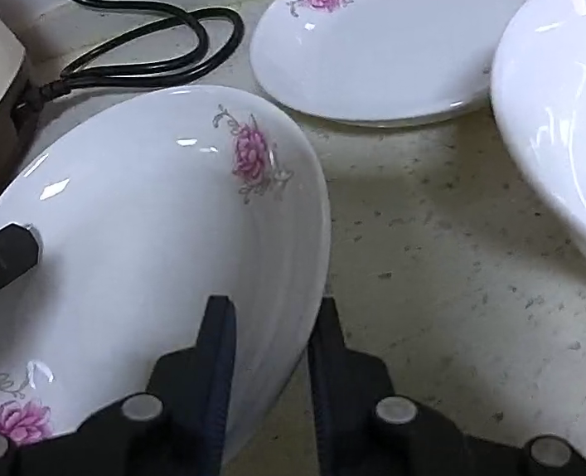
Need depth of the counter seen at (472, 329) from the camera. approx. 0.131 meters
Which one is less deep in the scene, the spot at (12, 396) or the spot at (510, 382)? the spot at (510, 382)
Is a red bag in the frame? nope
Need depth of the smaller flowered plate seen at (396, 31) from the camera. approx. 0.218 meters
